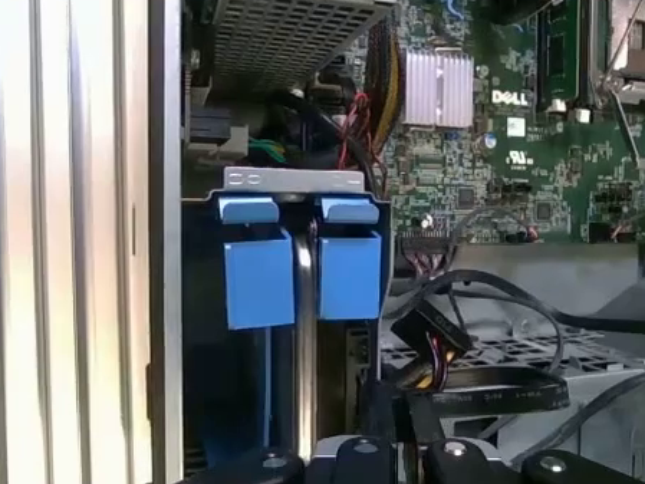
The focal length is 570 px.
<question>The spot at pixel (608, 55) or the spot at pixel (236, 431), which one's closer?
A) the spot at pixel (236, 431)
B) the spot at pixel (608, 55)</question>
<answer>A</answer>
<question>Which is closer to the camera if you compare the spot at pixel (201, 94) and the spot at pixel (50, 377)?
A) the spot at pixel (50, 377)
B) the spot at pixel (201, 94)</question>
<answer>A</answer>
<question>Can you see whether the spot at pixel (550, 440) or the spot at pixel (134, 63) is farther from the camera?
A) the spot at pixel (134, 63)
B) the spot at pixel (550, 440)</question>
<answer>B</answer>
<question>How far back from the lens is the spot at pixel (114, 481)?
A) 3 inches
B) 6 inches
C) 2 inches</question>
<answer>B</answer>
<question>What's the spatial distance between the spot at pixel (236, 431) and the spot at pixel (201, 94)?
A) 9 inches
B) 6 inches
C) 15 inches
D) 23 inches</question>
<answer>B</answer>
<question>Please compute the straight-line distance between the spot at pixel (608, 55) and the spot at pixel (550, 440).
A) 45 inches
B) 17 inches
C) 10 inches
D) 27 inches</question>
<answer>C</answer>
